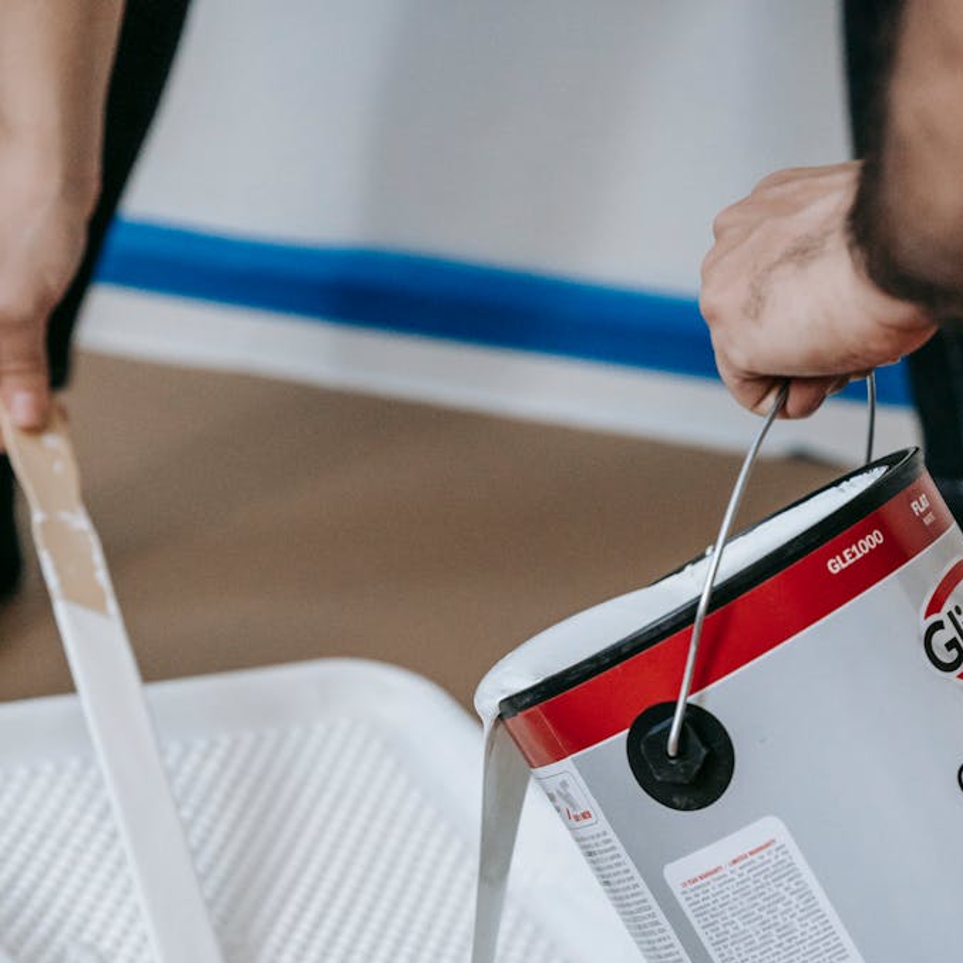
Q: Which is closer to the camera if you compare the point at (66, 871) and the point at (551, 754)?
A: point at (551, 754)
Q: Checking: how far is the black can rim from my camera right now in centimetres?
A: 93.5
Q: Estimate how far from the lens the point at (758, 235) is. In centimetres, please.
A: 97.4
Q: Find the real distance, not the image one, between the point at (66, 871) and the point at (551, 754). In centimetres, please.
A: 38.9
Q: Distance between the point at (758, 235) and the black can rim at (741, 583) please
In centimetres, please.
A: 12.8
